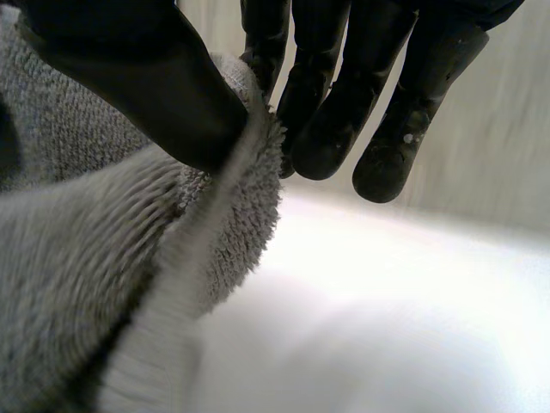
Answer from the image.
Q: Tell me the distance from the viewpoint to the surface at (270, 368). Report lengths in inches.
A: 9.9 in, roughly.
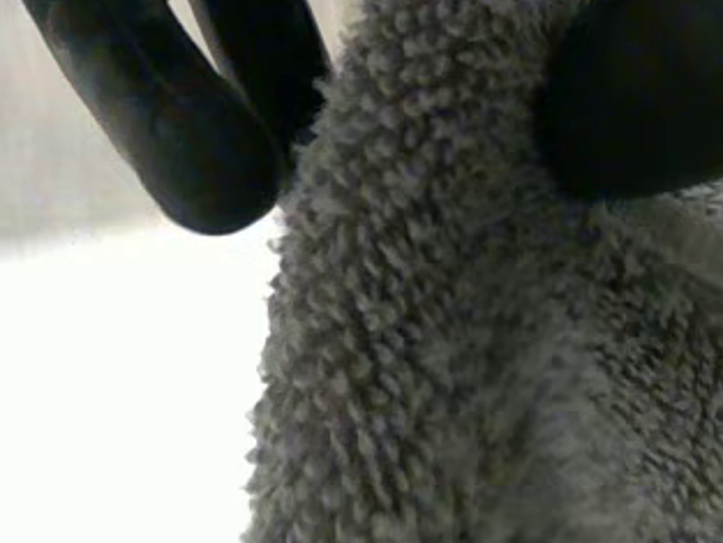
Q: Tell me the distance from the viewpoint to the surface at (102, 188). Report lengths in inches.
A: 23.3 in, roughly.
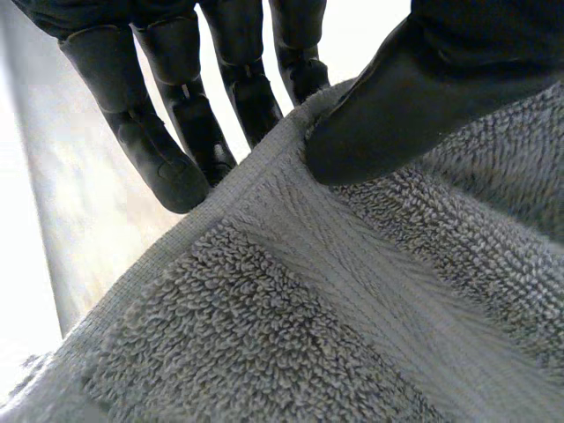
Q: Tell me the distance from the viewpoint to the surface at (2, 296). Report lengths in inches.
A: 25.7 in, roughly.
